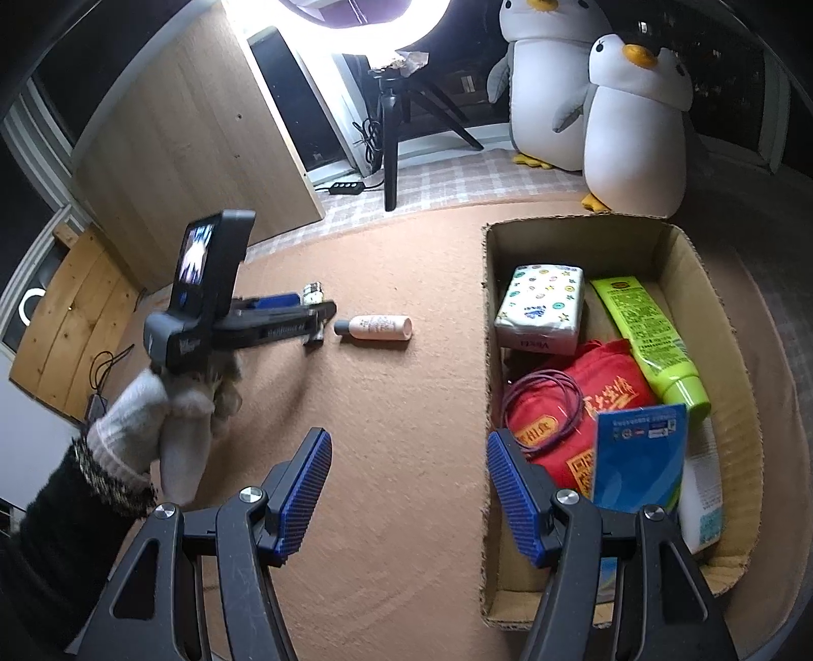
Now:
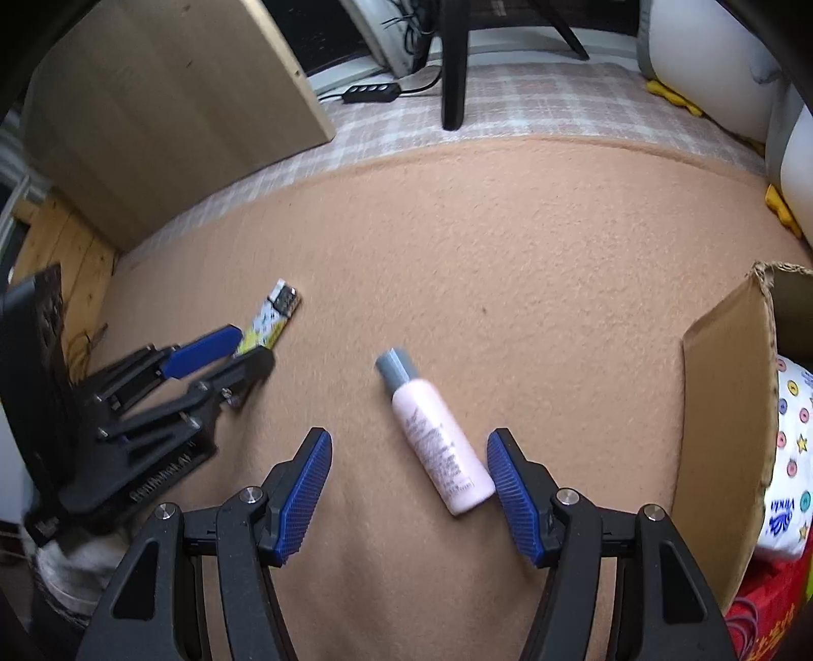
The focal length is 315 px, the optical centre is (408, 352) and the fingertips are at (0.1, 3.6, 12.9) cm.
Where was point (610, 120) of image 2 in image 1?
[479, 190]
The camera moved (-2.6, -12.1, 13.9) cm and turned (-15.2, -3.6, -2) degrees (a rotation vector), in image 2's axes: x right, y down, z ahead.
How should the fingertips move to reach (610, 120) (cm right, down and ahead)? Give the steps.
Match in image 1: (479, 190)
Lens distortion: too large to triangulate
Depth ≈ 14.1 cm
Right of the camera ≈ 14.3 cm
Down from the camera ≈ -16.5 cm
From the fingertips = (right, down, depth) − fingertips = (14.3, -16.5, 14.1) − (0.1, 3.6, 12.9) = (14.2, -20.1, 1.2) cm
Between the fingers? no
